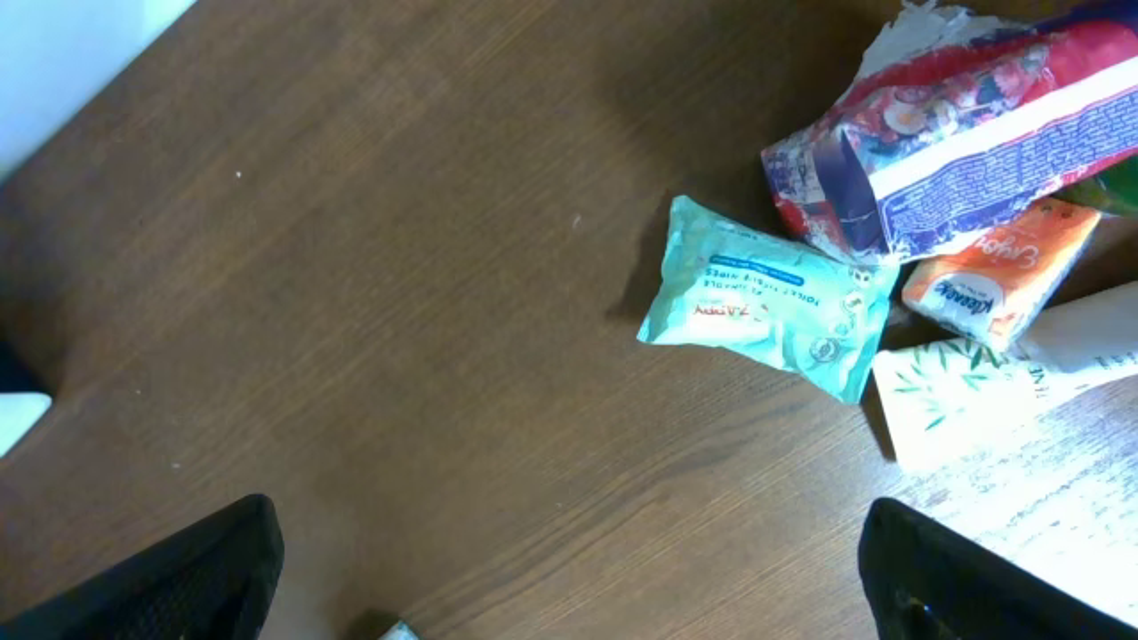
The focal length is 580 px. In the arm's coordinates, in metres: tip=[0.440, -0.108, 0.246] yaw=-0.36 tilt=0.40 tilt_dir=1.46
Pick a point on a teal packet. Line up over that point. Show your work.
Teal packet: pixel (760, 299)
Spot straight below the gripper: (611, 360)
Error right in the image ≈ 0.079 m
Error up in the image ≈ 0.037 m
Image right, in the arm's axes = (cos(yaw), sin(yaw)) = (cos(-0.36), sin(-0.36)) = (0.936, -0.352)
Image up, in the arm's axes = (-sin(yaw), cos(yaw)) = (0.352, 0.936)
Move = error right × image right + error up × image up = 0.079 × (0.936, -0.352) + 0.037 × (0.352, 0.936) = (0.087, 0.007) m
Goal = tip + move = (0.440, -0.108) + (0.087, 0.007) = (0.527, -0.101) m
Distance to move = √(0.087² + 0.007²) = 0.087 m
Lined up to begin with (within 0.02 m)? 0.087 ≥ 0.02, so no
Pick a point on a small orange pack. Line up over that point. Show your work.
Small orange pack: pixel (982, 290)
Spot straight below the gripper: (611, 360)
Error right in the image ≈ 0.183 m
Error up in the image ≈ 0.042 m
Image right, in the arm's axes = (cos(yaw), sin(yaw)) = (cos(-0.36), sin(-0.36)) = (0.936, -0.352)
Image up, in the arm's axes = (-sin(yaw), cos(yaw)) = (0.352, 0.936)
Move = error right × image right + error up × image up = 0.183 × (0.936, -0.352) + 0.042 × (0.352, 0.936) = (0.186, -0.025) m
Goal = tip + move = (0.440, -0.108) + (0.186, -0.025) = (0.626, -0.133) m
Distance to move = √(0.186² + (-0.025)²) = 0.188 m
Lined up to begin with (within 0.02 m)? 0.188 ≥ 0.02, so no
